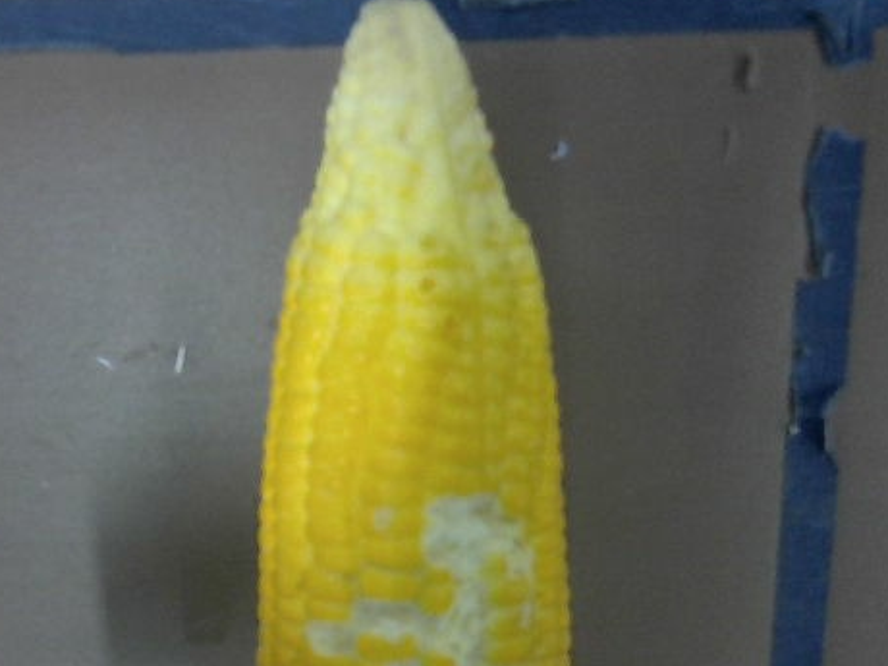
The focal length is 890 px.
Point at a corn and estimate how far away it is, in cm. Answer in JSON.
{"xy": [412, 553], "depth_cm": 11.6}
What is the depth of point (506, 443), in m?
0.120
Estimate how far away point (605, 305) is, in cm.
15.4
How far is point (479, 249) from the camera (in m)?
0.120
